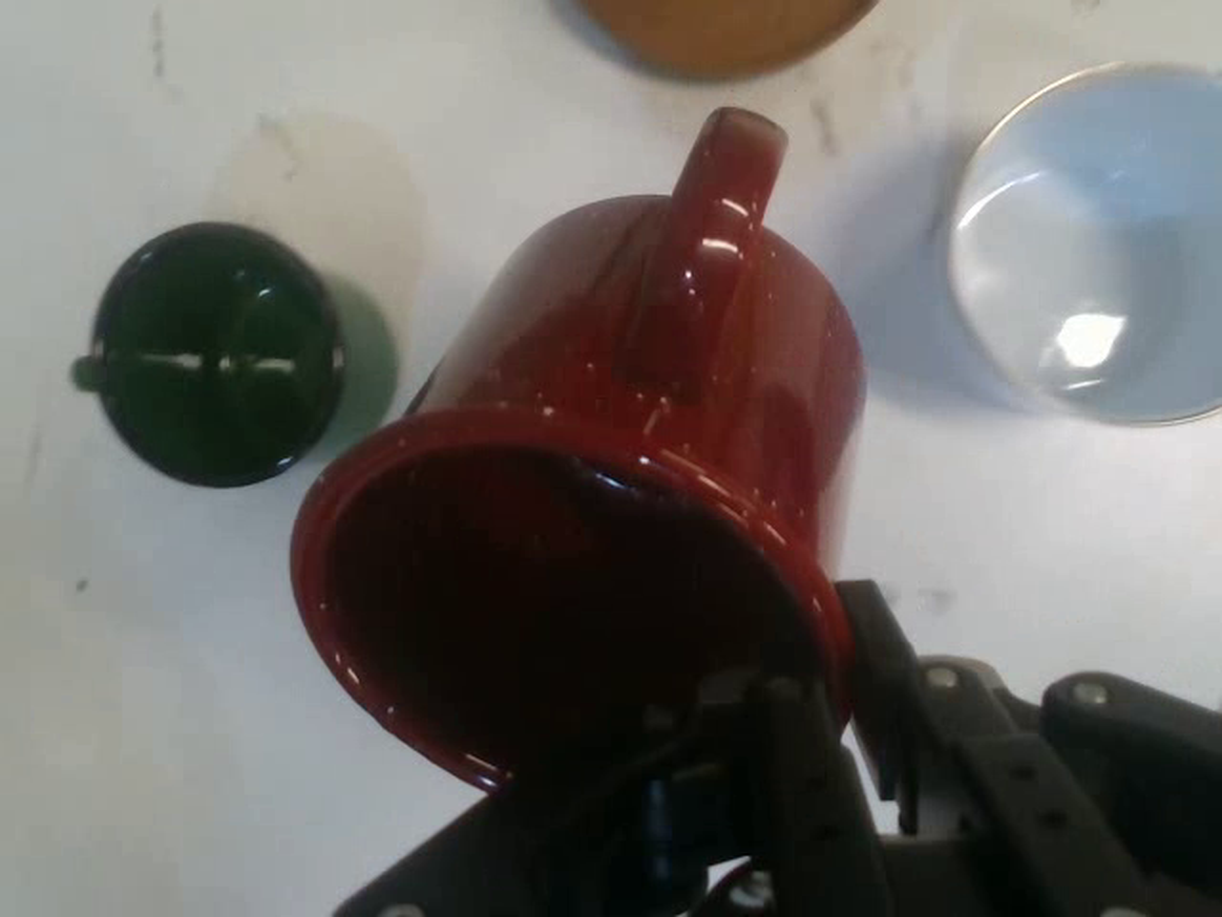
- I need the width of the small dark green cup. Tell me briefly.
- Approximately 0.087 meters.
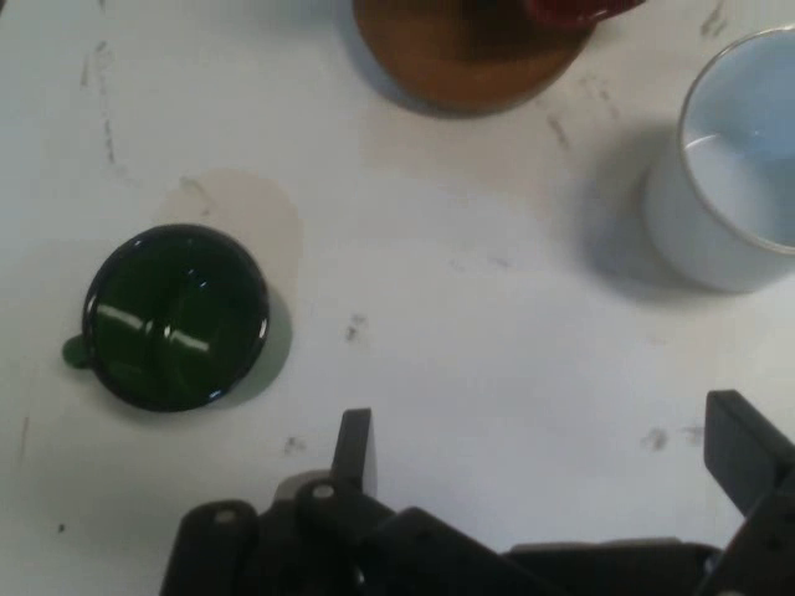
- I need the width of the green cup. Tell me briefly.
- Approximately 0.087 meters.
